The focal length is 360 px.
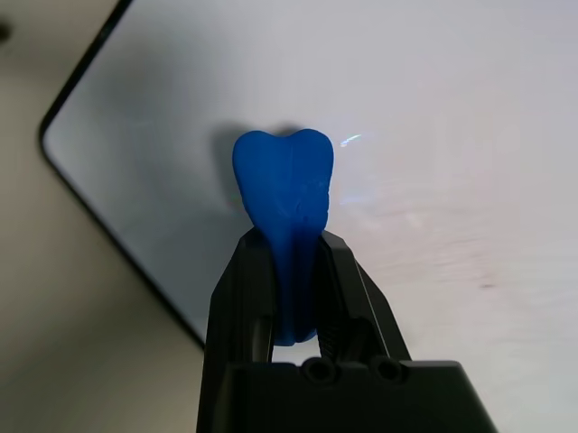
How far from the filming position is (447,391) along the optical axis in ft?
0.206

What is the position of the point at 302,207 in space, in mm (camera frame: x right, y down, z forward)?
(6, -3, 118)

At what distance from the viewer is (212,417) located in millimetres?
64

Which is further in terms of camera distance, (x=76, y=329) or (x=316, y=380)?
(x=76, y=329)

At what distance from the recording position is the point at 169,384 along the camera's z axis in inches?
6.28

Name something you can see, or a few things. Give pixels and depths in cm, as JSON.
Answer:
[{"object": "eraser", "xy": [284, 195], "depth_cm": 11.6}]

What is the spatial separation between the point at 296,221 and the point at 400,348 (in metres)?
0.052

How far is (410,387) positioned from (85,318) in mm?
144

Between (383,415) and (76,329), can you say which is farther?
(76,329)

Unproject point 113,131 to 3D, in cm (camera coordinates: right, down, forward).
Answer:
(-6.9, -3.5, 14.3)

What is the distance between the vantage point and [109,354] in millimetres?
158

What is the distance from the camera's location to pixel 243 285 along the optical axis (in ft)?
0.295

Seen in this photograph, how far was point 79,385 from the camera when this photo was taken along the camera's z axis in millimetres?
159

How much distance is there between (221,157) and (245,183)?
3.2 cm

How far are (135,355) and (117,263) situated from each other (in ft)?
0.139

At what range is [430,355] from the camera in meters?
0.142

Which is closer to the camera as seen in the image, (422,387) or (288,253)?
(422,387)

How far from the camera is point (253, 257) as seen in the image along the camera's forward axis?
0.101 meters
